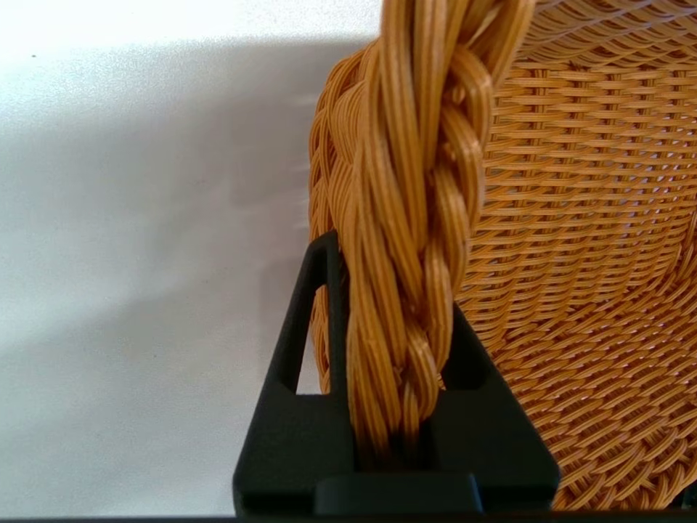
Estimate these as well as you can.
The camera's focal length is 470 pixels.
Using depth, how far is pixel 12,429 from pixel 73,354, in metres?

Approximately 0.028 m

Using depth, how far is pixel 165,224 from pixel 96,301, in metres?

Approximately 0.031 m

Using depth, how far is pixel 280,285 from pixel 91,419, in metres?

Approximately 0.076 m

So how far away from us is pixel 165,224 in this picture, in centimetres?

Approximately 14.3 cm

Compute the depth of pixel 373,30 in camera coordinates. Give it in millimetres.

Approximately 162 mm

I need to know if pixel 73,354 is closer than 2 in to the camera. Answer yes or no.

No

